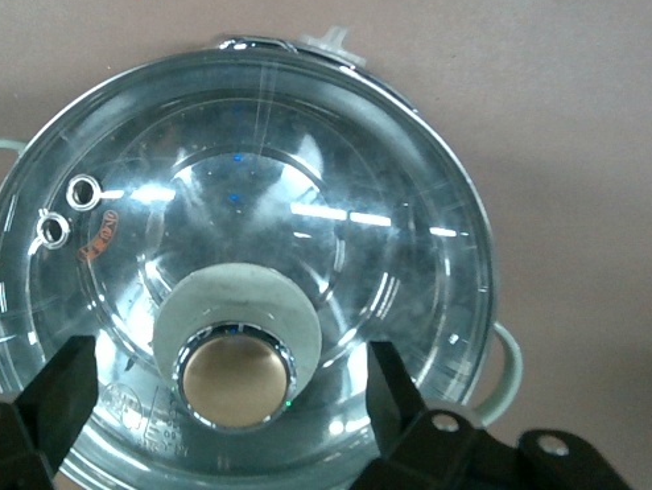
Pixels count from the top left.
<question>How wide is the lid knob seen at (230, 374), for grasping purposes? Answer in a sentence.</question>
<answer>The span of the lid knob seen at (230, 374) from edge to edge is 3.6 cm.</answer>
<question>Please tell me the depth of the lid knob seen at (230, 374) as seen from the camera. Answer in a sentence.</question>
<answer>The lid knob seen at (230, 374) appears at a camera distance of 17.9 cm.</answer>
